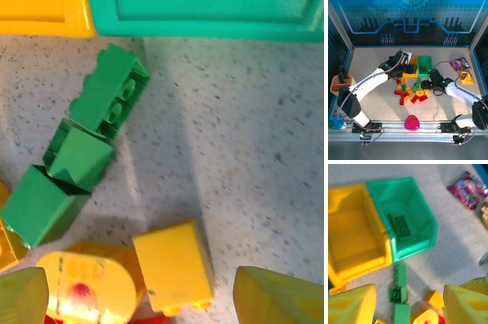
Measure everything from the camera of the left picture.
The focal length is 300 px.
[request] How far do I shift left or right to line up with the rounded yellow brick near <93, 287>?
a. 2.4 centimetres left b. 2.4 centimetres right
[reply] a
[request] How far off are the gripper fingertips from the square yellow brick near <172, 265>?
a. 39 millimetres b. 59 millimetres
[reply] b
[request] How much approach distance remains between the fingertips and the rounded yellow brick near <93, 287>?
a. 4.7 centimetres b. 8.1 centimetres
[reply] a
